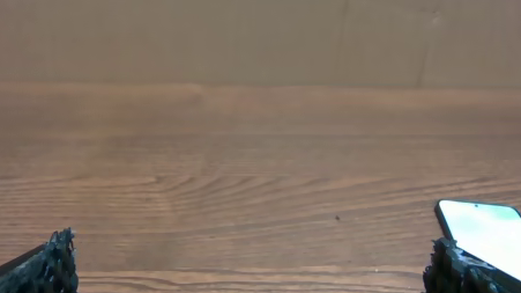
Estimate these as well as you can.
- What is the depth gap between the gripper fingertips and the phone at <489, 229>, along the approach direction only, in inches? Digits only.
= 7.4
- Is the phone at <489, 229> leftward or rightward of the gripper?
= right
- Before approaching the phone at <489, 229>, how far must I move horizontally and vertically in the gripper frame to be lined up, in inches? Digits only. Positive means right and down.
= [8.1, 6.1]
